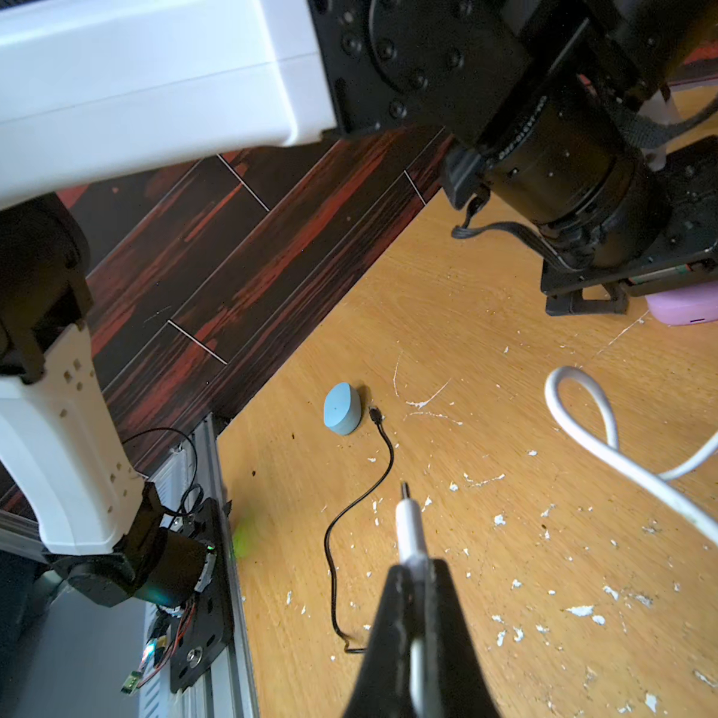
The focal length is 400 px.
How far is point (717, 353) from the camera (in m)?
0.269
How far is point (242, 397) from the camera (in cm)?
72.8
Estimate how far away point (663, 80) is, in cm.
16.7
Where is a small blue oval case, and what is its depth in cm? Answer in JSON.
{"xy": [344, 405], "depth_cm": 44.5}
